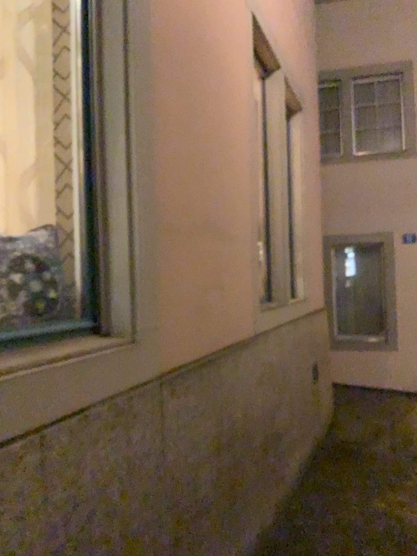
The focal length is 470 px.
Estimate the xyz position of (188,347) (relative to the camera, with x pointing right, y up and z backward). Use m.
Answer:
(-0.08, -0.33, -2.02)

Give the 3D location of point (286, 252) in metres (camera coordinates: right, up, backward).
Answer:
(0.70, 0.18, -4.14)

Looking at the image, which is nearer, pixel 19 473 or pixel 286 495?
pixel 19 473

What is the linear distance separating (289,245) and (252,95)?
4.83 ft

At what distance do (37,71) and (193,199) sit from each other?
0.81 meters

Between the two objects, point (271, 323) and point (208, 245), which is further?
point (271, 323)

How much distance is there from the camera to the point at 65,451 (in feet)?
3.89

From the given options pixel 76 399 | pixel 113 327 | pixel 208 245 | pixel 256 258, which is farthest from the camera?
pixel 256 258

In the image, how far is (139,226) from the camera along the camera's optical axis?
1626mm

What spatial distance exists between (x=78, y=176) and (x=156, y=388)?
31.6 inches

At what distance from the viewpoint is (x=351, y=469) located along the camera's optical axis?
418 cm

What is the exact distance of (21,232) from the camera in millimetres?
1725

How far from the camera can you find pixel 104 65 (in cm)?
163

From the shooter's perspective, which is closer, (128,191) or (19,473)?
(19,473)

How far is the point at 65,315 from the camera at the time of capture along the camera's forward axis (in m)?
1.51

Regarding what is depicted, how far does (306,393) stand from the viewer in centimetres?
468

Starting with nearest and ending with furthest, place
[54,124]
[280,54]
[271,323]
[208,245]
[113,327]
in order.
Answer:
1. [113,327]
2. [54,124]
3. [208,245]
4. [271,323]
5. [280,54]

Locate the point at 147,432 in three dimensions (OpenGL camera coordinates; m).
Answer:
(-0.20, -0.54, -1.59)

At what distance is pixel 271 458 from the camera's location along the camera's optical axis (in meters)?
3.10

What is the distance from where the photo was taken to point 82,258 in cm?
160

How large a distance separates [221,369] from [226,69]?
5.45 ft

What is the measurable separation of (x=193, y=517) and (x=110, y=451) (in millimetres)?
733

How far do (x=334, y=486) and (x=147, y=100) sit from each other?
10.9 feet
